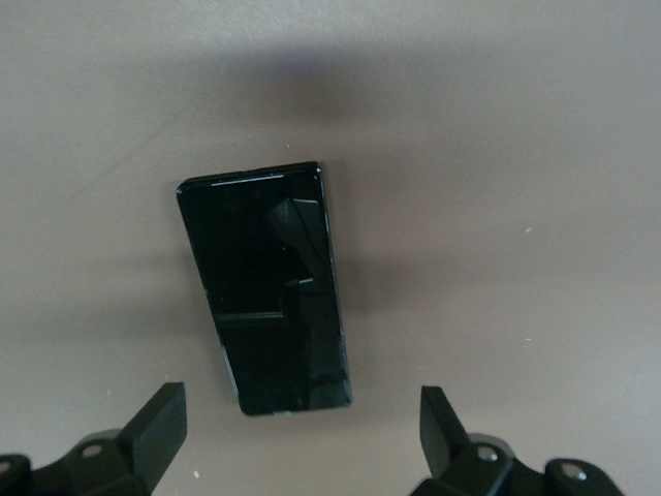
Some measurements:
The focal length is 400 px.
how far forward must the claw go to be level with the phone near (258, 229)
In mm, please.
48
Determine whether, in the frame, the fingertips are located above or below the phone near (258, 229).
below
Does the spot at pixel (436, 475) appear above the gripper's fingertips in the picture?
no
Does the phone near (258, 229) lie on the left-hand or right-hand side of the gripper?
left
